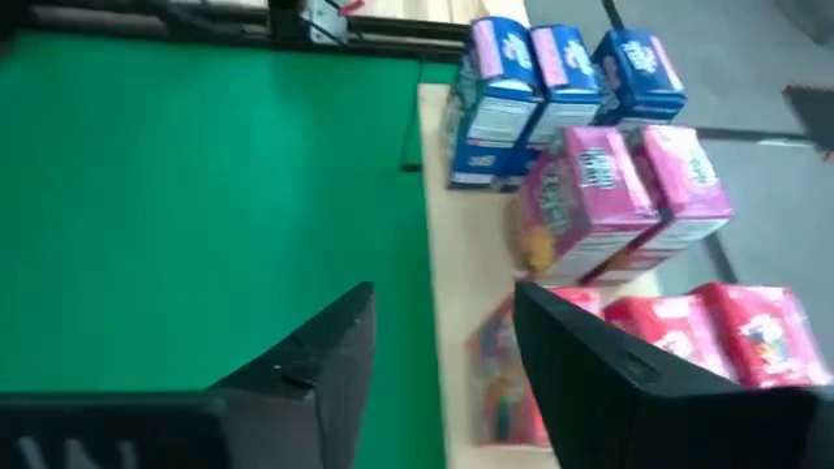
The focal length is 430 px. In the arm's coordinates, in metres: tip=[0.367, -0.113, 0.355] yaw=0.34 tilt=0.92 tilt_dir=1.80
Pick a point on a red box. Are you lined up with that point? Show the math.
Red box: pixel (757, 313)
Where the gripper would land if it went straight down: (372, 442)
Offset right in the image: about 0.186 m
Offset up in the image: about 0.039 m
Image right, in the arm's axes = (cos(yaw), sin(yaw)) = (cos(0.34), sin(0.34)) = (0.943, 0.333)
Image up, in the arm's axes = (-sin(yaw), cos(yaw)) = (-0.333, 0.943)
Move = offset right * image right + offset up * image up = 0.186 * (0.943, 0.333) + 0.039 * (-0.333, 0.943) = (0.162, 0.099) m
Goal = tip + move = (0.367, -0.113) + (0.162, 0.099) = (0.529, -0.014) m
Length of the move = sqrt(0.162^2 + 0.099^2) = 0.190 m
Lined up (within 0.02 m)? 0.190 >= 0.02, so no
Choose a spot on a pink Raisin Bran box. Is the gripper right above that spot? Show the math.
Pink Raisin Bran box: pixel (587, 207)
Where the gripper would land if it went straight down: (372, 442)
Offset right in the image: about 0.101 m
Offset up in the image: about 0.098 m
Image right, in the arm's axes = (cos(yaw), sin(yaw)) = (cos(0.34), sin(0.34)) = (0.943, 0.333)
Image up, in the arm's axes = (-sin(yaw), cos(yaw)) = (-0.333, 0.943)
Move = offset right * image right + offset up * image up = 0.101 * (0.943, 0.333) + 0.098 * (-0.333, 0.943) = (0.063, 0.126) m
Goal = tip + move = (0.367, -0.113) + (0.063, 0.126) = (0.430, 0.013) m
Length of the move = sqrt(0.063^2 + 0.126^2) = 0.141 m
Lined up (within 0.02 m)? 0.141 >= 0.02, so no
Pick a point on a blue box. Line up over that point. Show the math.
Blue box: pixel (493, 99)
Where the gripper would land if it went straight down: (372, 442)
Offset right in the image: about 0.052 m
Offset up in the image: about 0.178 m
Image right, in the arm's axes = (cos(yaw), sin(yaw)) = (cos(0.34), sin(0.34)) = (0.943, 0.333)
Image up, in the arm's axes = (-sin(yaw), cos(yaw)) = (-0.333, 0.943)
Move = offset right * image right + offset up * image up = 0.052 * (0.943, 0.333) + 0.178 * (-0.333, 0.943) = (-0.010, 0.185) m
Goal = tip + move = (0.367, -0.113) + (-0.010, 0.185) = (0.357, 0.072) m
Length of the move = sqrt((-0.010)^2 + 0.185^2) = 0.185 m
Already lined up (within 0.02 m)? 0.185 >= 0.02, so no
